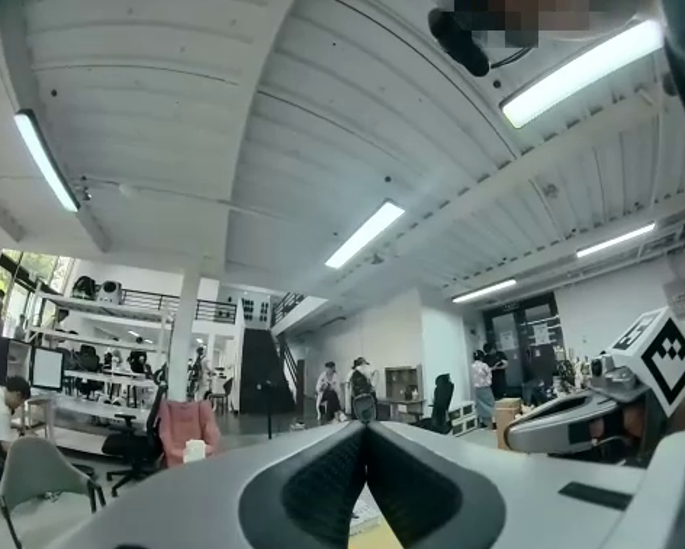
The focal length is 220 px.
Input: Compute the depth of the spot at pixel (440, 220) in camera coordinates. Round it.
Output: 224 centimeters
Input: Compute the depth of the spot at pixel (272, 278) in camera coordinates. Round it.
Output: 359 centimeters
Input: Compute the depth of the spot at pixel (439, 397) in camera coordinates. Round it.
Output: 247 centimeters
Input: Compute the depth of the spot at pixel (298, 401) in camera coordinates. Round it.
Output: 466 centimeters
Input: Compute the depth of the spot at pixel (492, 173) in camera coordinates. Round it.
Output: 172 centimeters
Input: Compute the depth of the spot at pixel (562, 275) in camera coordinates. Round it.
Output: 320 centimeters
